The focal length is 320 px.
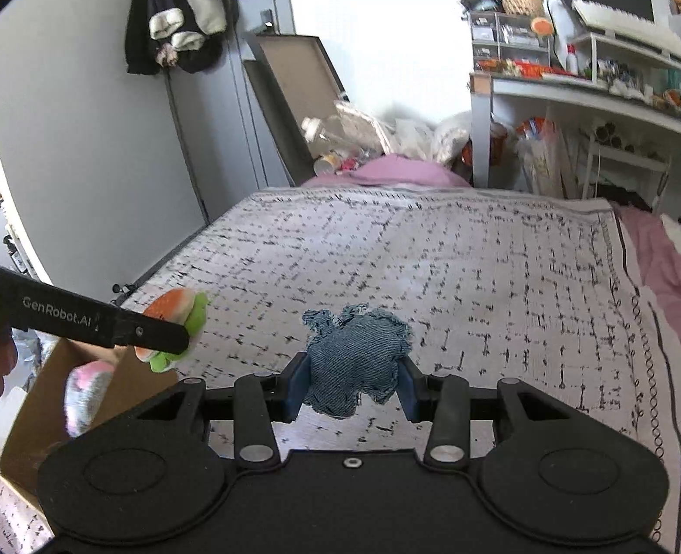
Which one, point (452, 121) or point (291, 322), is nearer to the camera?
point (291, 322)

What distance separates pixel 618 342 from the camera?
242 mm

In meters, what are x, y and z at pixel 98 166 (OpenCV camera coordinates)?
(-1.062, -0.482, 1.066)

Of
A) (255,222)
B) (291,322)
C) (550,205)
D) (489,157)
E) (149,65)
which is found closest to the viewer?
(291,322)

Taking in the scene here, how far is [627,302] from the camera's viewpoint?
0.921 feet

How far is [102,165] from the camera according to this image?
3.561ft

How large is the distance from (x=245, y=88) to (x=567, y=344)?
4.581 ft

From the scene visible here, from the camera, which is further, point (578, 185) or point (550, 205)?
point (578, 185)

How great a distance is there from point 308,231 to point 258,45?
604 millimetres

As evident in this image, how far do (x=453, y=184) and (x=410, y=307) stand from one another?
42.4cm

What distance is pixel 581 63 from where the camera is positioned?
1.849 ft

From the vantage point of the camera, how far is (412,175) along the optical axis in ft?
2.235

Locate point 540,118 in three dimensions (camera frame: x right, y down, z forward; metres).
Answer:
(0.553, -0.448, 0.702)

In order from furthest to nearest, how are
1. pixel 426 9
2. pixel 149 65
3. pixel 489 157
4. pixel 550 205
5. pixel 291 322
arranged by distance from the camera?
pixel 149 65 → pixel 426 9 → pixel 489 157 → pixel 550 205 → pixel 291 322

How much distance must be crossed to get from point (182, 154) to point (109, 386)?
1.622 metres

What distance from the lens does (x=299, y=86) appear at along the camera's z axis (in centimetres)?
84.6

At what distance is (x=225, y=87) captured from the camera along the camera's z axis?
119.2 cm

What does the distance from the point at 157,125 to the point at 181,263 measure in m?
1.240

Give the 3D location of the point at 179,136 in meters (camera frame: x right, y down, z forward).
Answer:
(-0.846, -0.734, 1.438)

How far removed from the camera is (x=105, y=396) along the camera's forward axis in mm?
199

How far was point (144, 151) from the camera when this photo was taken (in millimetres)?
1281

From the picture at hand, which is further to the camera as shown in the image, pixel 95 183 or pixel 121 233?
pixel 121 233

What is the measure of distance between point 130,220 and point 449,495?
1.633m
